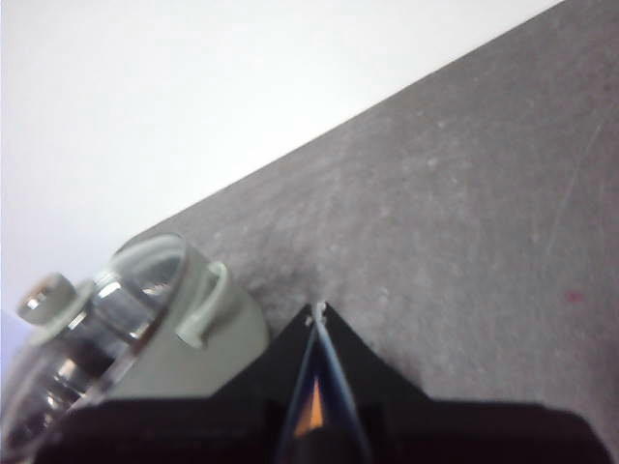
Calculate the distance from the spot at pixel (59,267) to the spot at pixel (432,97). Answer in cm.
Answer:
111.8 cm.
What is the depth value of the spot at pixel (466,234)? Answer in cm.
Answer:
40.6 cm.
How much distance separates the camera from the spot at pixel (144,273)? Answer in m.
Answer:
0.478 m.
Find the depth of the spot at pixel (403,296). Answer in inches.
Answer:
15.6 in.
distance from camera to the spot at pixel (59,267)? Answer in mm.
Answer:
1243 mm.
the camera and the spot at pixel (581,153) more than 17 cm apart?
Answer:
Yes.
